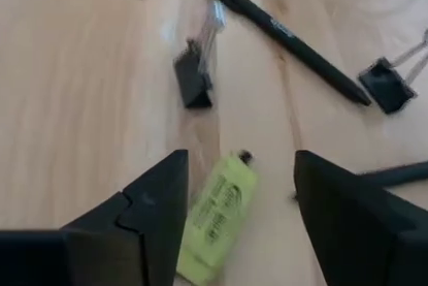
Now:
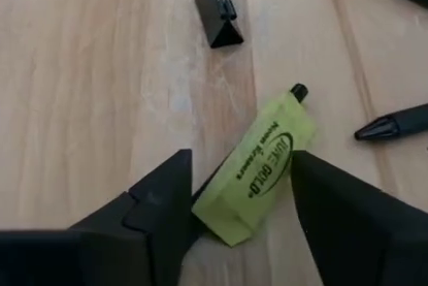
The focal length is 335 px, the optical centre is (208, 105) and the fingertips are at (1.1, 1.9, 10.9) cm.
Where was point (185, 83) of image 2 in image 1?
[161, 135]
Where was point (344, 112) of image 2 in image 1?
[285, 174]
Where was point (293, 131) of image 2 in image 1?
[240, 186]
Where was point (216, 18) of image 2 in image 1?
[193, 85]
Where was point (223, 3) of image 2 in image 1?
[201, 75]
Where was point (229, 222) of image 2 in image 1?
[192, 263]
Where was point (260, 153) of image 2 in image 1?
[214, 204]
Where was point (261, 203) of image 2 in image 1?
[219, 248]
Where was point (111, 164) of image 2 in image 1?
[94, 200]
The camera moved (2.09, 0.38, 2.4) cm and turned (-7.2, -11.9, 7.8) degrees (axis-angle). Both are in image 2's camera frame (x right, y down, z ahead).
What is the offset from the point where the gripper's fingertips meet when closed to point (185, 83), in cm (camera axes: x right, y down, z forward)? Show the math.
In image 1: (161, 135)
Lens distortion: small
With the camera's turn undone = (161, 135) rotated by (7.2, 11.9, -7.8) degrees = (232, 94)
Parallax in x = 232 - 185 = 47 px
Pixels from centre = 232 - 208 = 24 px
Depth = (focal length * move right - pixels from centre * move ahead) / parallax = (335 * 2.09 - 24 * 2.4) / 47 = (700.15 - 57.6) / 47 = 642.55 / 47 = 13.7 cm
Right of the camera = (x - centre x) * depth / focal length = (185 - 208) * 13.7 / 335 = -0.9 cm
Down from the camera = (y - centre y) * depth / focal length = (83 - 105) * 13.7 / 335 = -0.9 cm
Offset = (right, down, depth) - fingertips = (-0.9, -0.9, 13.7) - (1.1, 1.9, 10.9) = (-2.0, -2.8, 2.8) cm
Is that point where the fingertips would close? no
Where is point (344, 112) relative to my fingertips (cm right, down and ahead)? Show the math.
In image 1: (285, 174)
Lens distortion: small
With the camera's turn undone = (285, 174) rotated by (7.2, 11.9, -7.8) degrees = (368, 118)
Parallax in x = 368 - 344 = 24 px
Pixels from centre = 368 - 208 = 160 px
Depth = (focal length * move right - pixels from centre * move ahead) / parallax = (335 * 2.09 - 160 * 2.4) / 24 = (700.15 - 384) / 24 = 316.15 / 24 = 13.2 cm
Right of the camera = (x - centre x) * depth / focal length = (344 - 208) * 13.2 / 335 = 5.4 cm
Down from the camera = (y - centre y) * depth / focal length = (112 - 105) * 13.2 / 335 = 0.3 cm
Offset = (right, down, depth) - fingertips = (5.4, 0.3, 13.2) - (1.1, 1.9, 10.9) = (4.3, -1.6, 2.3) cm
Is that point where the fingertips would close? no
